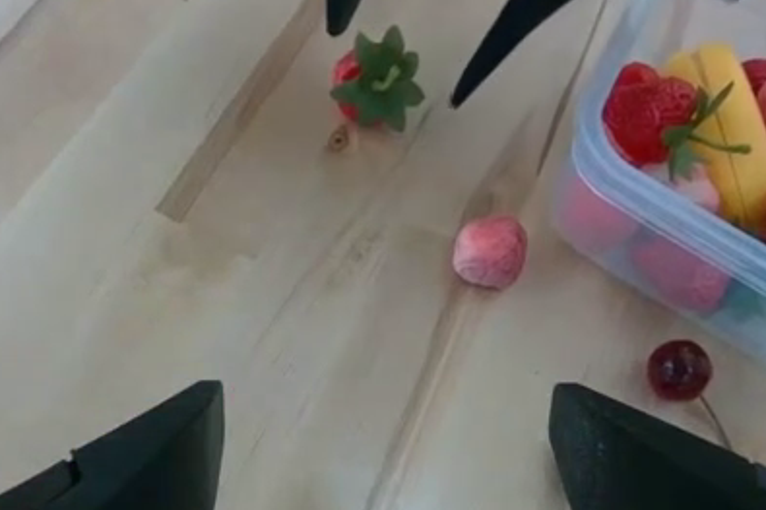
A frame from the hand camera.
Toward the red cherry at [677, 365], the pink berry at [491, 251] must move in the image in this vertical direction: down.
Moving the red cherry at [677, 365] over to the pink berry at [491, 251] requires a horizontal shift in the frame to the left.
